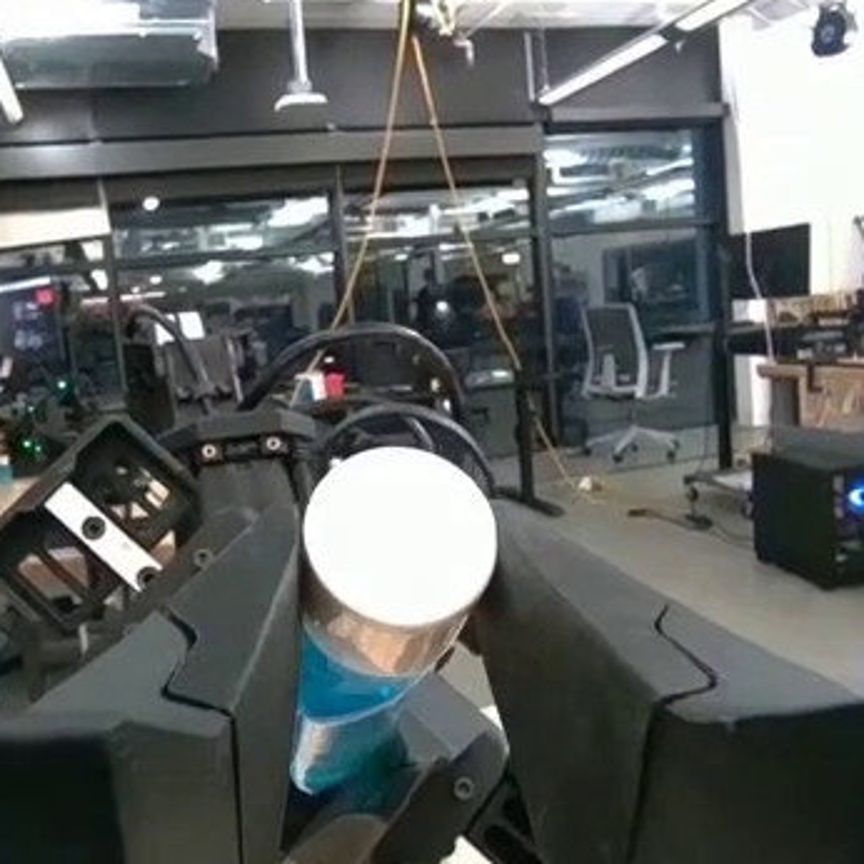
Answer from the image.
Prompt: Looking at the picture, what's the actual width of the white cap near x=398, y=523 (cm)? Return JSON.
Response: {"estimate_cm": 2.3}

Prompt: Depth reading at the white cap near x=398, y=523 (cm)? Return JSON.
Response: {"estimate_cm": 9.8}

